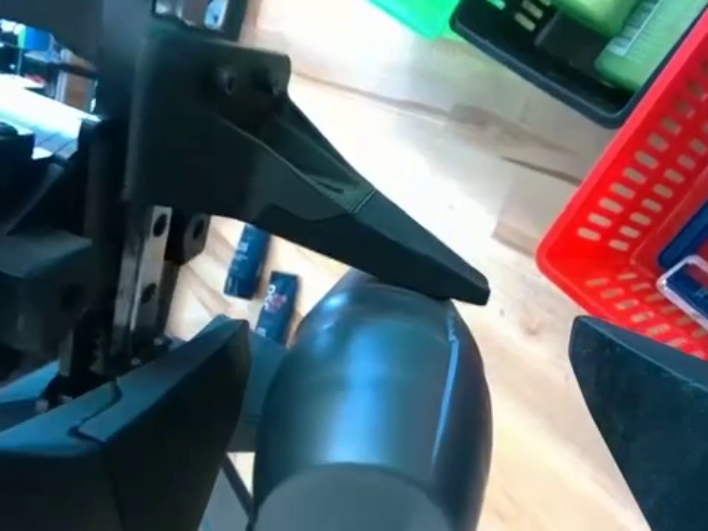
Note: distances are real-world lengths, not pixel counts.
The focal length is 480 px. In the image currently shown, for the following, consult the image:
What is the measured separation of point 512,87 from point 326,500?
26.1 centimetres

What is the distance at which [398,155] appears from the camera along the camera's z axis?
1.095ft

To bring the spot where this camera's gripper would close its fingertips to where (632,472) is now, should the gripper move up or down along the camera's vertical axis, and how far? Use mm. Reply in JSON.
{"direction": "down", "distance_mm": 22}

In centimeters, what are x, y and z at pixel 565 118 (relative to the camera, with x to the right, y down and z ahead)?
(10.9, -7.6, 24.2)

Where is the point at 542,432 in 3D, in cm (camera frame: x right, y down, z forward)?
(9.7, 8.6, 24.2)

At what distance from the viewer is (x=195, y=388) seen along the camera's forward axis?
0.268ft

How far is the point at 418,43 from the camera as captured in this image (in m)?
0.326

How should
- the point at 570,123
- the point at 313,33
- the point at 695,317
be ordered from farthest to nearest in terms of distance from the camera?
1. the point at 313,33
2. the point at 570,123
3. the point at 695,317

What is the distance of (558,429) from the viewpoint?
0.235m

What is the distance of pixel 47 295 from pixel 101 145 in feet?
0.112

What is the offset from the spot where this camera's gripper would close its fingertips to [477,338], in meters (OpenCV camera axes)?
(0.055, 0.024, 0.166)

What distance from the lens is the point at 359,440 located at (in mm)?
65

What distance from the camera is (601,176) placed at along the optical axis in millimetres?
173

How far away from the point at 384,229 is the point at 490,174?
0.194 meters

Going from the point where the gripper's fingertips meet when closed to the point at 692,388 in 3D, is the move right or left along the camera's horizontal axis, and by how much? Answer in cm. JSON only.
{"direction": "right", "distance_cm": 3.9}

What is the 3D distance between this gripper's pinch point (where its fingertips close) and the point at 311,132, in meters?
0.060

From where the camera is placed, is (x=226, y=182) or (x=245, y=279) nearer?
(x=226, y=182)

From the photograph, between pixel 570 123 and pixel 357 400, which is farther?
pixel 570 123

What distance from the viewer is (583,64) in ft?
0.750

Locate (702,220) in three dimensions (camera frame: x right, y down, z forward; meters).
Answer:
(0.139, -0.018, 0.183)

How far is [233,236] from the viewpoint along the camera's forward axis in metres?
0.516

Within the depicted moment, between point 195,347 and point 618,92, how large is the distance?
20.6 cm

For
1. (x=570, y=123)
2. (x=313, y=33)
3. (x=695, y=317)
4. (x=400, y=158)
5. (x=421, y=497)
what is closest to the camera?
(x=421, y=497)

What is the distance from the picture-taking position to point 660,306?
0.186m

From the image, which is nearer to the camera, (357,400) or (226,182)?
(357,400)

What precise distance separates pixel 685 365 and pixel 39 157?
5.19 inches

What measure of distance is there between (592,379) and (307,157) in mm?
83
